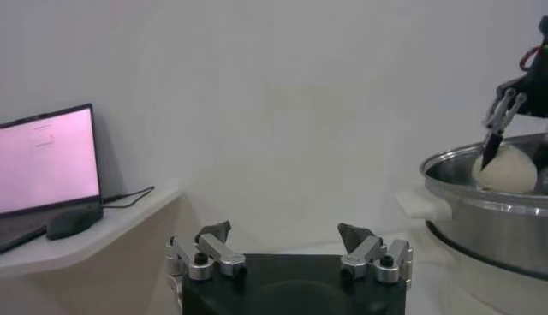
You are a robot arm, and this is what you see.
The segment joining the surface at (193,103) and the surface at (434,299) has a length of 619mm.
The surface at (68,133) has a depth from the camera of 686mm.
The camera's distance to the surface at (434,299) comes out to 437mm.
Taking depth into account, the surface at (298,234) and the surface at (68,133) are 618mm apart.
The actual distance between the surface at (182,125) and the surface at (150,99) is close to 102mm.
